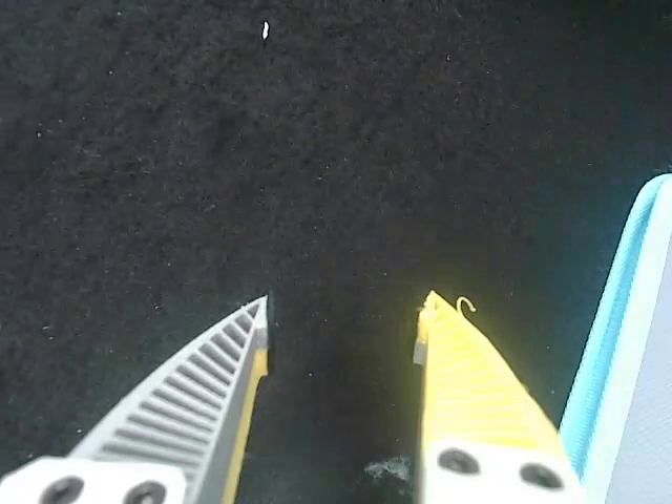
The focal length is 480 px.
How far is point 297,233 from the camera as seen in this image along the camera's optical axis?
0.187 meters

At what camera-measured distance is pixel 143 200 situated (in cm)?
17.9

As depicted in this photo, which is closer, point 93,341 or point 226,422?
point 226,422

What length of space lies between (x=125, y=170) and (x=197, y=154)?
1.07 inches

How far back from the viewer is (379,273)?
189mm

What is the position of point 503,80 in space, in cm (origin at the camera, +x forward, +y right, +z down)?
(21.4, 8.0, -7.4)

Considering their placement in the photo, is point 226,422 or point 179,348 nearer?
point 226,422

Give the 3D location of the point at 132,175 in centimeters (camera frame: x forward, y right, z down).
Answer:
(18.0, -7.2, -2.6)

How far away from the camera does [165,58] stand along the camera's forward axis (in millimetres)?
190

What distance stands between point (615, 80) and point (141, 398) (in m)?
0.241

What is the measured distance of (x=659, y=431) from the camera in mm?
194

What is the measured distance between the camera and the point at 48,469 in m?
0.071

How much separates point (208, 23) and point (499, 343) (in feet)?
0.575

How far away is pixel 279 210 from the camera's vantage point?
0.187m

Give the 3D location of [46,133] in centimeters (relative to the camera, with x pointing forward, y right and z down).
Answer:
(17.8, -10.3, -4.1)

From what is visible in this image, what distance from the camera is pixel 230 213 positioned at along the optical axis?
18.4cm

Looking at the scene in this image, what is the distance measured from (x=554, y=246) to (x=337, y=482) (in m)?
0.130

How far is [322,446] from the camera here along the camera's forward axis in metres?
0.175

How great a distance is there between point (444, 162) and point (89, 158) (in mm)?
140

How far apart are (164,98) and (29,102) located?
0.048 m
